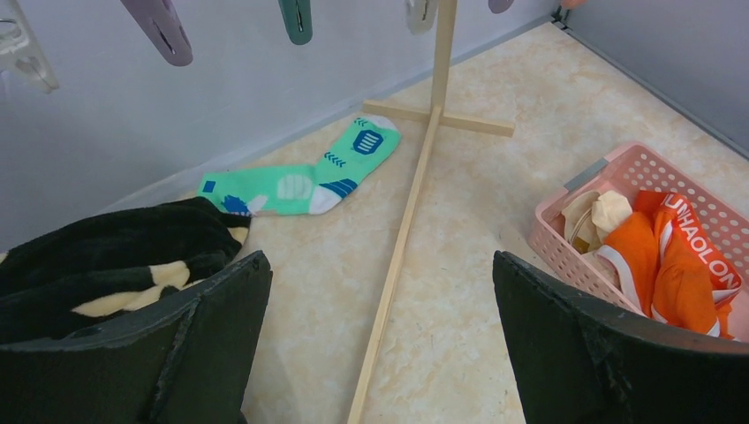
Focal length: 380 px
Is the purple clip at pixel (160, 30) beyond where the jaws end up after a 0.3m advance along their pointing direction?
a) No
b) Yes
a) No
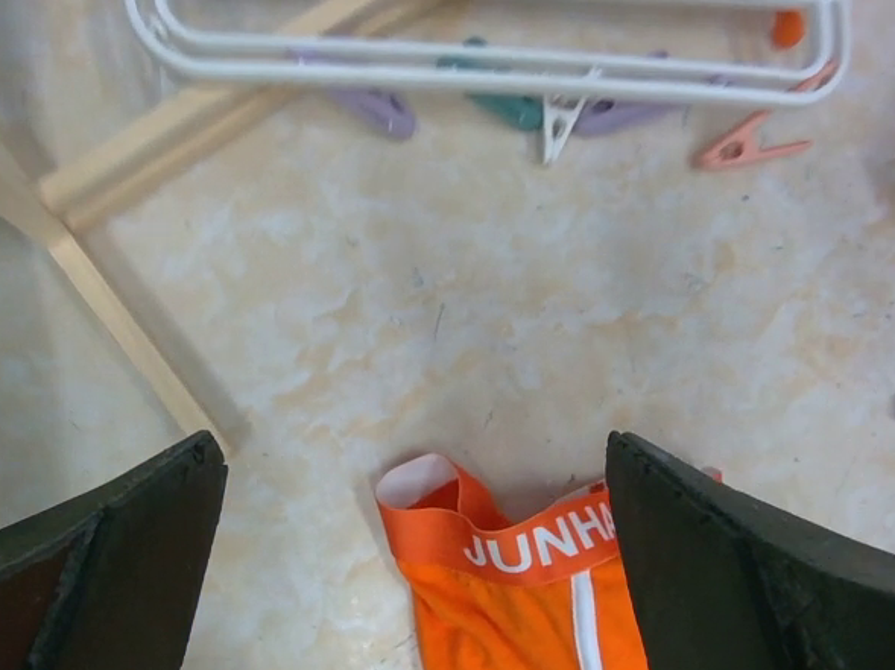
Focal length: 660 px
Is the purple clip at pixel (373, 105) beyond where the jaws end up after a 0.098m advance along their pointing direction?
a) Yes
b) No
a) Yes
